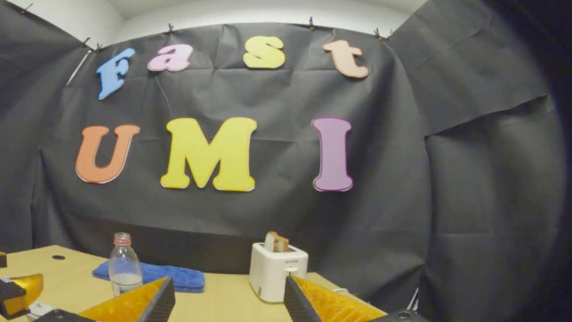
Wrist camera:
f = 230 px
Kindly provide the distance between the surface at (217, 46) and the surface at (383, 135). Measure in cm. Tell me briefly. Roughly 96.4 cm in a straight line.
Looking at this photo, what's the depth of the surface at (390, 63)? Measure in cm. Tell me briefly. It's about 101.5 cm away.
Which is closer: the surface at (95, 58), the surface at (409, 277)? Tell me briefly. The surface at (409, 277) is nearer.
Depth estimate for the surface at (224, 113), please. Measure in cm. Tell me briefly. The camera is 87.9 cm from the surface at (224, 113).
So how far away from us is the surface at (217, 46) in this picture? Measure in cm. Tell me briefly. About 103.0 cm.
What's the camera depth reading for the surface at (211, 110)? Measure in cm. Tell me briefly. It's roughly 87.6 cm from the lens.
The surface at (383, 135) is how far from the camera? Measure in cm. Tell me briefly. Roughly 87.3 cm from the viewpoint.
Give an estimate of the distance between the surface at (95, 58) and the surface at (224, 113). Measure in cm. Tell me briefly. Approximately 123.7 cm.
